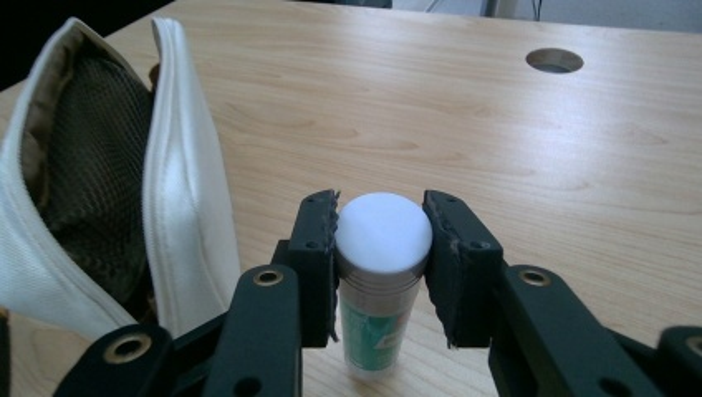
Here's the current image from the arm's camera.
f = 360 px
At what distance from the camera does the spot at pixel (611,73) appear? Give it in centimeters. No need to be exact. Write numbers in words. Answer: Thirty-two centimetres.
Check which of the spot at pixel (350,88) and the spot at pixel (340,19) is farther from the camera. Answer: The spot at pixel (340,19).
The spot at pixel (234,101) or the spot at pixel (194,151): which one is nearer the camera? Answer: The spot at pixel (194,151).
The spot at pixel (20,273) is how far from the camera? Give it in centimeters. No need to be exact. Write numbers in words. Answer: Eleven centimetres.
